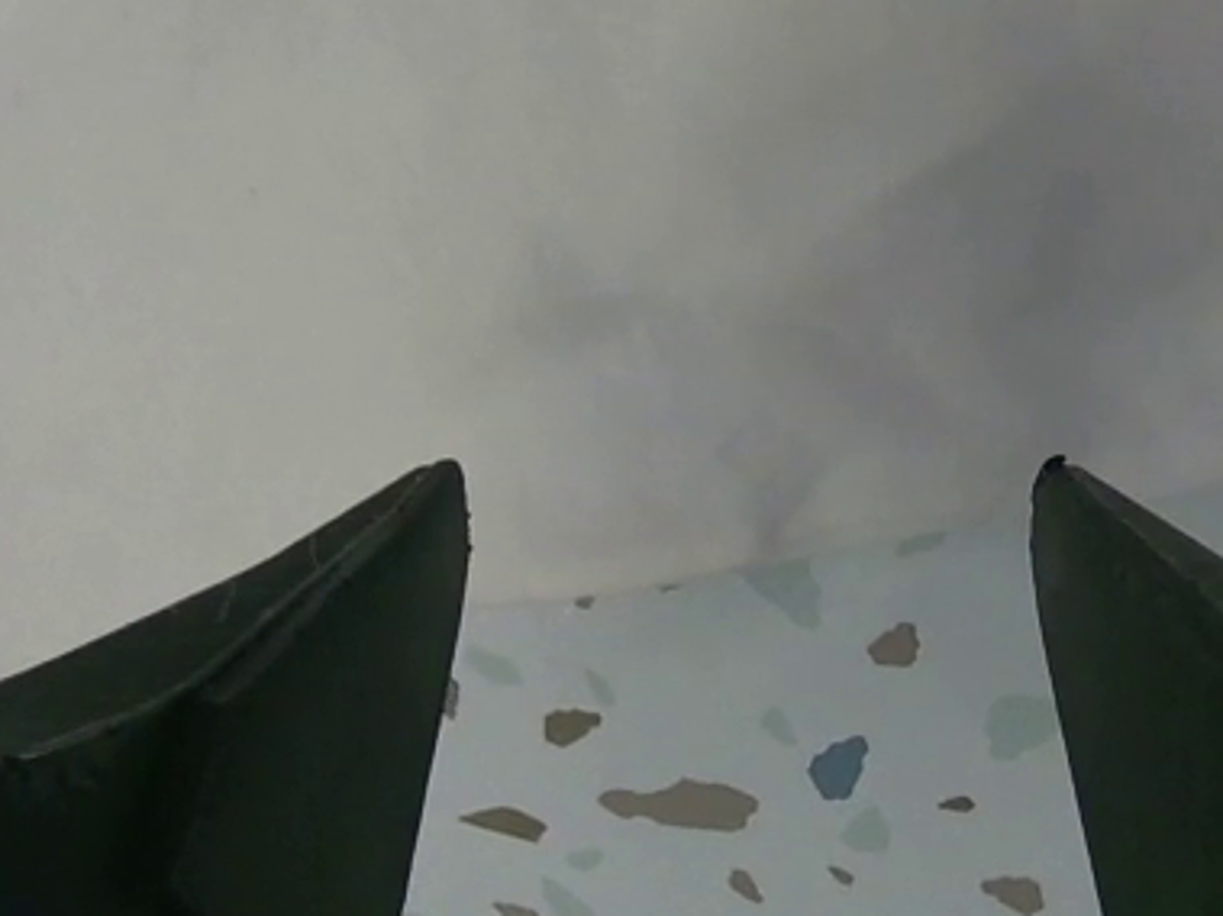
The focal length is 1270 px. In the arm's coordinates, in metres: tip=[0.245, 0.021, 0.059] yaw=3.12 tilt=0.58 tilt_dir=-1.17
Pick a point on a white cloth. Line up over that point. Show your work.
White cloth: pixel (656, 37)
Where the gripper would land: (836, 352)
Gap right in the picture ~ -0.027 m
Gap up in the picture ~ 0.046 m
Picture right, in the arm's axes = (cos(yaw), sin(yaw)) = (cos(3.12), sin(3.12)) = (-1.000, 0.022)
Picture up, in the arm's axes = (-sin(yaw), cos(yaw)) = (-0.022, -1.000)
Move = gap right * picture right + gap up * picture up = -0.027 * (-1.000, 0.022) + 0.046 * (-0.022, -1.000) = (0.026, -0.047) m
Goal = tip + move = (0.245, 0.021) + (0.026, -0.047) = (0.271, -0.026) m
Distance to move = sqrt(0.026**2 + (-0.047)**2) = 0.054 m
Lined up already (within 0.02 m)? 0.054 >= 0.02, so no
